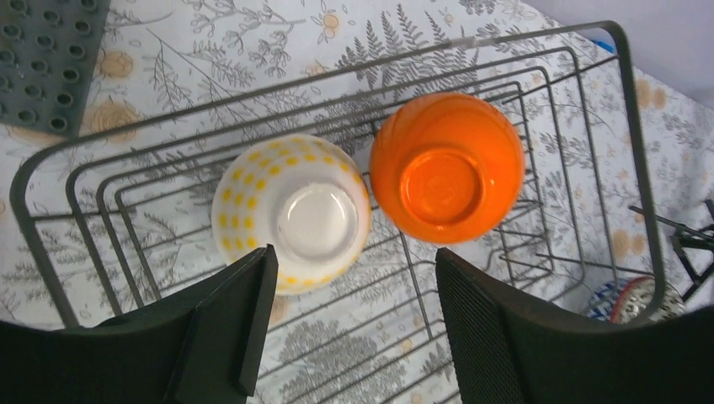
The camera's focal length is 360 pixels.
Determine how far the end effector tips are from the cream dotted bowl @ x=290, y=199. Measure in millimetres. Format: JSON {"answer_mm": 84}
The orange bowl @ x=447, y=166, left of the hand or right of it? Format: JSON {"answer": "right"}
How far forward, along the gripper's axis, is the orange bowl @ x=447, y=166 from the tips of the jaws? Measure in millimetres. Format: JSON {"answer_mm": 85}
